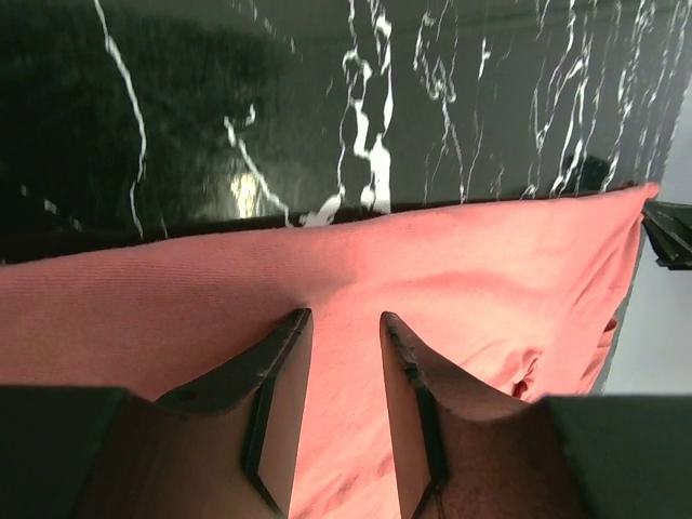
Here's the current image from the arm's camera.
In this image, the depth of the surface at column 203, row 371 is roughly 5.0in.
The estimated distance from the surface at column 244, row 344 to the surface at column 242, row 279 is 0.9in.
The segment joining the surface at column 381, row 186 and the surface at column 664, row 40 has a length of 15.7in.
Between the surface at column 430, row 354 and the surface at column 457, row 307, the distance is 4.7in.
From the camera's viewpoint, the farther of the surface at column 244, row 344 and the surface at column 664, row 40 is the surface at column 664, row 40.
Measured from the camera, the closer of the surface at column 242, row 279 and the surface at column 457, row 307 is the surface at column 242, row 279.
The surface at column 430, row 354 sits 3.9in from the camera.
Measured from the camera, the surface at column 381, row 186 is 6.5in away.
